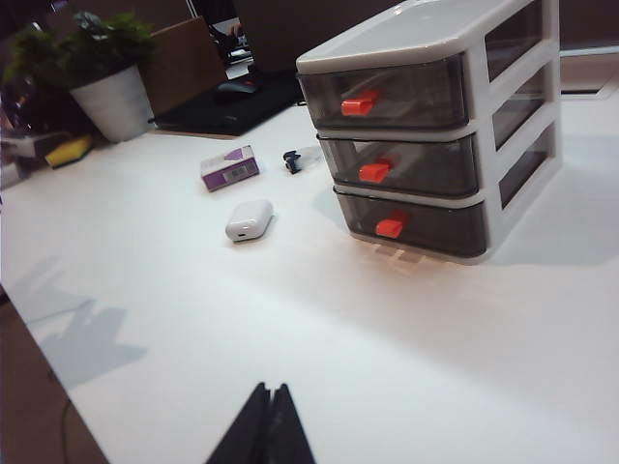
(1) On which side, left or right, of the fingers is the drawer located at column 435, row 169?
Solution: Right
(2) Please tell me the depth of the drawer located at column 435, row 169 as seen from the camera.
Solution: 0.292 meters
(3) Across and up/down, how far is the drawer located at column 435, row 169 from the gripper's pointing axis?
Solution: Right by 0.085 meters; down by 0.037 meters
